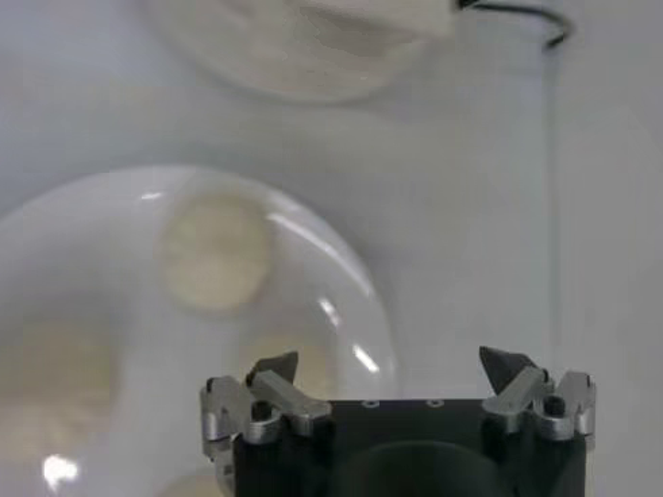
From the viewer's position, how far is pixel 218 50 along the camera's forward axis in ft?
1.118

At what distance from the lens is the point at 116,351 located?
0.313 meters

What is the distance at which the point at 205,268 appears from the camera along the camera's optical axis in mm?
335

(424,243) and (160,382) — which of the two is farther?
(424,243)

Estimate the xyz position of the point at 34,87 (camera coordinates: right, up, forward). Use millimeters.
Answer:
(-203, 110, 325)

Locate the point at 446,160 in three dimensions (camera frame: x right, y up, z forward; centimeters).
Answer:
(11.3, 8.6, 42.9)

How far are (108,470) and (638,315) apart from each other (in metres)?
0.427

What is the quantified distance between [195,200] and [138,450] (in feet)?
0.578

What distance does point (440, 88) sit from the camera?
1.438 feet

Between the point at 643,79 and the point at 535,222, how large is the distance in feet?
0.528

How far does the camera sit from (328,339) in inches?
14.19

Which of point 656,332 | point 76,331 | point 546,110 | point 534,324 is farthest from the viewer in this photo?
point 546,110

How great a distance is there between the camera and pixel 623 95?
0.393 meters

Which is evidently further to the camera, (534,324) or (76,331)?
(534,324)

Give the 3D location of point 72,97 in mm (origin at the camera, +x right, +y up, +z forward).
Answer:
(-182, 106, 331)

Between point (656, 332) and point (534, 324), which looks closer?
point (656, 332)

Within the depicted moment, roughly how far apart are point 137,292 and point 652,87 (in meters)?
0.453

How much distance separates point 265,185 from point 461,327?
221mm

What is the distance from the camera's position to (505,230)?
1.447ft

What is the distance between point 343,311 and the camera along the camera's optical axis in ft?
1.186

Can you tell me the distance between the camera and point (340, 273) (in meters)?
0.358

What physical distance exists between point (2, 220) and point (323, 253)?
0.205m

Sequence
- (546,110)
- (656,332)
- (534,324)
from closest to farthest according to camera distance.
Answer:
(656,332) → (534,324) → (546,110)
